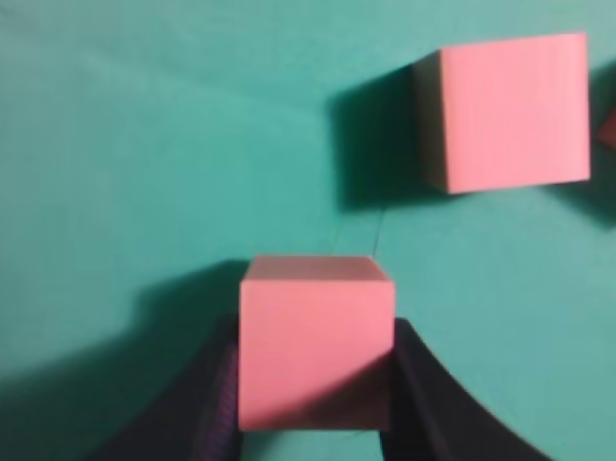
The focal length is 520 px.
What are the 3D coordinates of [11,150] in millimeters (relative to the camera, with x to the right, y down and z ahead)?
(-79, -21, 140)

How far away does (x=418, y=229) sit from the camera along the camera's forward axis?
0.472 ft

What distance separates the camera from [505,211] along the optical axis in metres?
0.143

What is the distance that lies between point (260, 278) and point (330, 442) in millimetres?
76

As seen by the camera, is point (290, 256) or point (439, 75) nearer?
point (439, 75)

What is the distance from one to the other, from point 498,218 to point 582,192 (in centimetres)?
2.3

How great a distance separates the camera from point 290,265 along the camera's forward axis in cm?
12.3

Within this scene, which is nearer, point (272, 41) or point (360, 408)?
point (360, 408)

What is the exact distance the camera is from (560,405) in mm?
154

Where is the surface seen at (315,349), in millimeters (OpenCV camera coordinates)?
(1, 23, 103)

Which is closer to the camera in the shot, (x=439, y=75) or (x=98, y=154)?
(x=439, y=75)

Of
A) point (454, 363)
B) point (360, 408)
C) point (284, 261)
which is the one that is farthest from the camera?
point (454, 363)

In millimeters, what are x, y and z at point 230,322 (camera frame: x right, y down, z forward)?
(-17, 20, 113)

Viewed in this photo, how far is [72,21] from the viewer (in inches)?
5.23

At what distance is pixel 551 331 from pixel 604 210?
0.121ft

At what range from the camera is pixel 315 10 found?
0.132 meters

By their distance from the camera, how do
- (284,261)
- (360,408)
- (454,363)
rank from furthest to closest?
(454,363) → (284,261) → (360,408)

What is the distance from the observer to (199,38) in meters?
0.133

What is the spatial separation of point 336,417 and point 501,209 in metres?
0.074

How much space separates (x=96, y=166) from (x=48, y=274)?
0.033 meters

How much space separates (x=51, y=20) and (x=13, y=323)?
83mm

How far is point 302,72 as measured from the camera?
5.31 inches

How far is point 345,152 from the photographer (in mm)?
139
